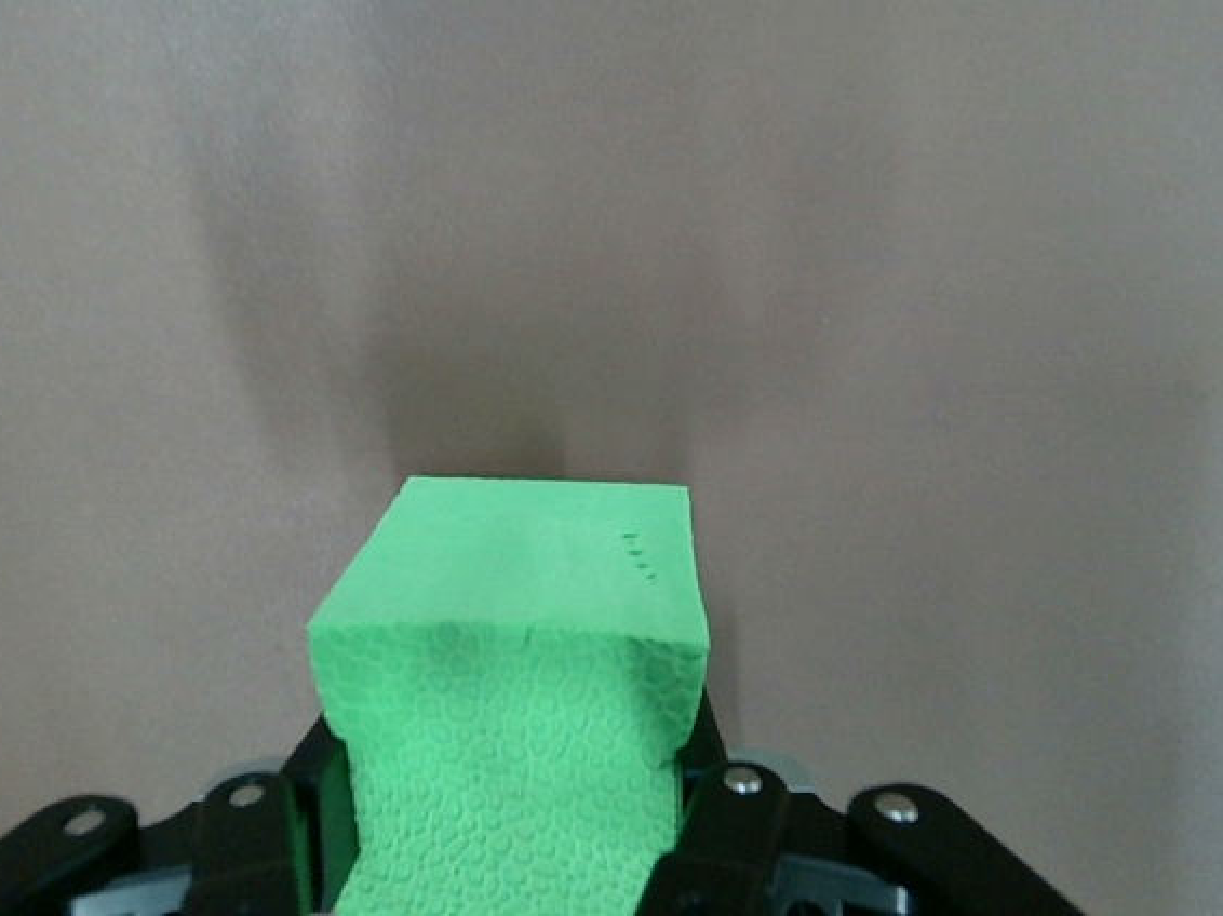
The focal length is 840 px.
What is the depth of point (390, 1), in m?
0.162
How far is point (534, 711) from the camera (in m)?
0.123
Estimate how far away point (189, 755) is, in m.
0.195
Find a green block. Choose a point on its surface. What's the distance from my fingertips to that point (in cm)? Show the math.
Where the fingertips would meet: pixel (522, 705), depth ≈ 16.4 cm
Green block: pixel (508, 647), depth ≈ 12.1 cm
Ahead = object depth - fingertip depth = 12.1 - 16.4 = -4.3 cm
Right of the fingertips ≈ 0.1 cm
Down from the fingertips ≈ -2.4 cm
Straight-line distance = √(ahead² + right² + down²) = √((-4.3)² + 0.1² + (-2.4)²) = 4.9 cm
